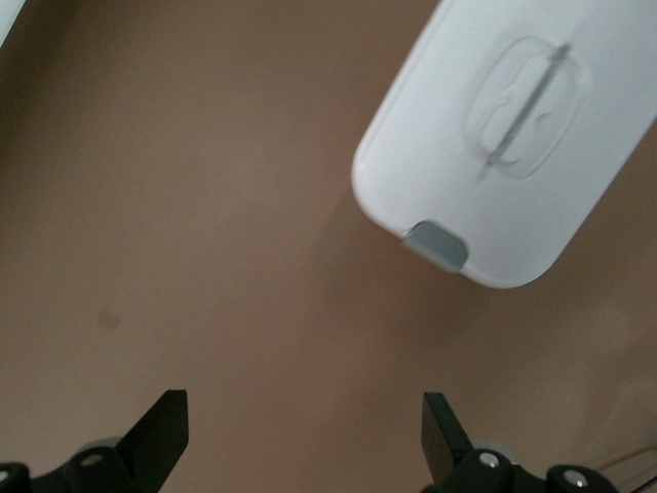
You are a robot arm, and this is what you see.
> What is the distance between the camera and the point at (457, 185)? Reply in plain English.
It's about 397 millimeters away.
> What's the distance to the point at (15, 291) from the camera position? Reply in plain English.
Its depth is about 546 millimeters.
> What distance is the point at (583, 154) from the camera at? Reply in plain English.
I'd estimate 394 millimeters.
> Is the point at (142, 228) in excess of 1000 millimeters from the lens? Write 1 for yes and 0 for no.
0
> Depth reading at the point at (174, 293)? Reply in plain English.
Somewhere near 554 millimeters.
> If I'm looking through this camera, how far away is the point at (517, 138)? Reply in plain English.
389 millimeters or so.
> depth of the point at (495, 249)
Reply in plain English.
I'd say 410 millimeters.
